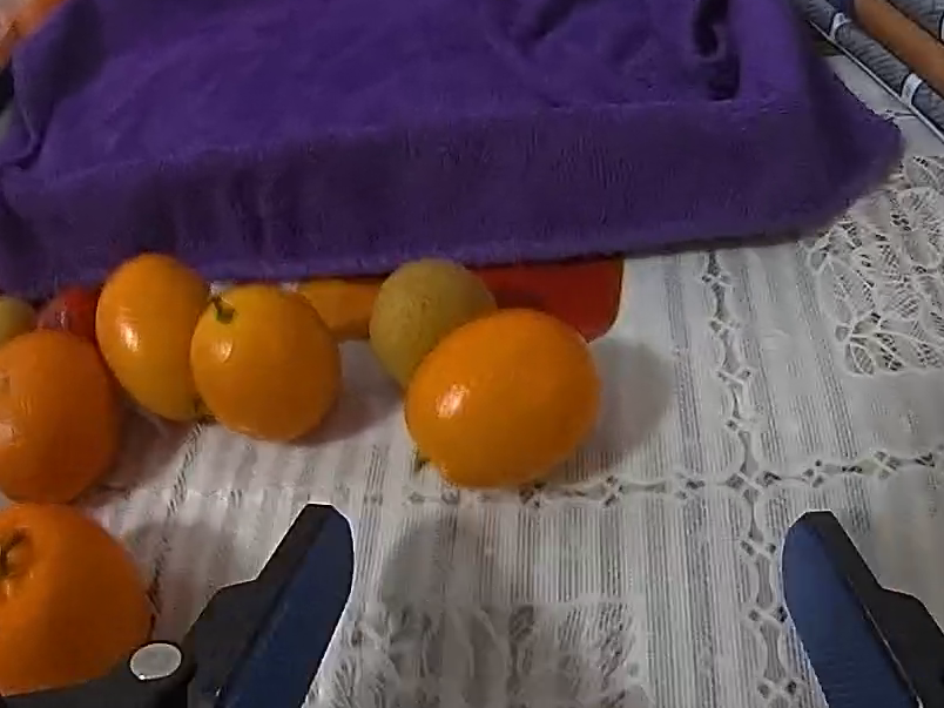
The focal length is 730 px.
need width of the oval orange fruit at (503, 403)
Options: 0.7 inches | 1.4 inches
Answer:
1.4 inches
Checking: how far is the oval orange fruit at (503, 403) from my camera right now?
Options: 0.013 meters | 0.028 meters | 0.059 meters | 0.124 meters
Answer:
0.124 meters
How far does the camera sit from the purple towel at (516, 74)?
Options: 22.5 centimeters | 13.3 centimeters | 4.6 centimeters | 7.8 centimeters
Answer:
22.5 centimeters
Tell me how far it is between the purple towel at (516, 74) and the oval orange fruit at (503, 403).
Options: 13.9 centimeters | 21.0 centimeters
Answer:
13.9 centimeters
